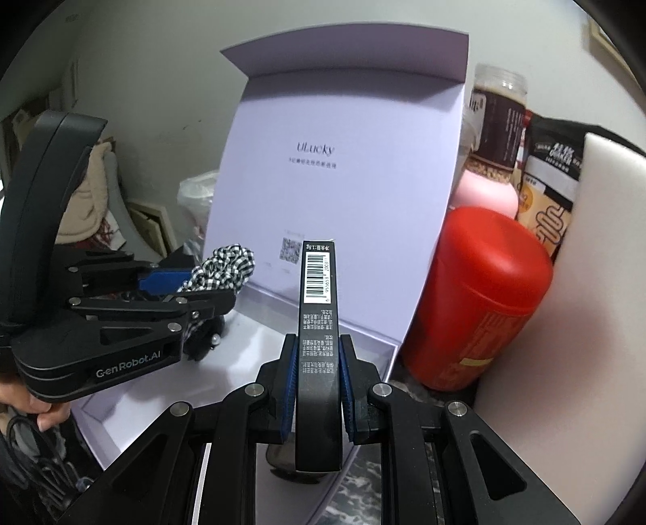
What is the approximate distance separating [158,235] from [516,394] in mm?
1046

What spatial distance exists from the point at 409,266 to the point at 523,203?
0.15m

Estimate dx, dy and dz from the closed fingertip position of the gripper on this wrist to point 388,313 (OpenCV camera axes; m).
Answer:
(0.053, -0.007, 0.057)

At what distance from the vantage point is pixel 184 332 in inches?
4.11

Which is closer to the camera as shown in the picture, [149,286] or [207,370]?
[149,286]

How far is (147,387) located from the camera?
197 mm

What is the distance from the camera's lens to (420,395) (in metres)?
0.21

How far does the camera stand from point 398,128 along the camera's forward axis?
16.0 centimetres

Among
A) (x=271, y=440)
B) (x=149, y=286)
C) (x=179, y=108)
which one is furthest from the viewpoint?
(x=179, y=108)

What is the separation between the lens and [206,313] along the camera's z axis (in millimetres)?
140

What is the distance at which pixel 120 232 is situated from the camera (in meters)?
0.66

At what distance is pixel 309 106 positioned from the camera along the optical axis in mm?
186

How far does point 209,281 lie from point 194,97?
536 mm

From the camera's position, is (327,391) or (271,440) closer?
(271,440)

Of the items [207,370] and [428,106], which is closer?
[428,106]

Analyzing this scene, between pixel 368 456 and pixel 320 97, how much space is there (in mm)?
314

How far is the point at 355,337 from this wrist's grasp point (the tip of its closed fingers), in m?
0.08

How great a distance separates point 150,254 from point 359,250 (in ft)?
2.86

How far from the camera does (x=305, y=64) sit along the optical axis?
173 mm

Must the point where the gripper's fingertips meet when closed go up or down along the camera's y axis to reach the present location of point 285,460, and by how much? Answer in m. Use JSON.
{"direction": "down", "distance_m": 0.086}

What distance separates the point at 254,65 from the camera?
18.3 cm

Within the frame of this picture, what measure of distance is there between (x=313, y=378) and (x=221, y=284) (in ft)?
0.32

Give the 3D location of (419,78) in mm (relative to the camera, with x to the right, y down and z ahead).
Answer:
(82, -161, 144)

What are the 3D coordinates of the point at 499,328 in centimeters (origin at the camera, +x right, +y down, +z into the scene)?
(12.3, 3.6, 13.4)

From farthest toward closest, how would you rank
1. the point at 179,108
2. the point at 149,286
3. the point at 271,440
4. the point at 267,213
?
the point at 179,108
the point at 267,213
the point at 149,286
the point at 271,440

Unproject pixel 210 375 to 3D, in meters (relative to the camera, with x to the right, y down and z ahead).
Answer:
(-0.107, 0.100, 0.218)

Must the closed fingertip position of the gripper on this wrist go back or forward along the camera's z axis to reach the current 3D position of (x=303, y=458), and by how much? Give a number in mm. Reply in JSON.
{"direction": "back", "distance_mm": 53}
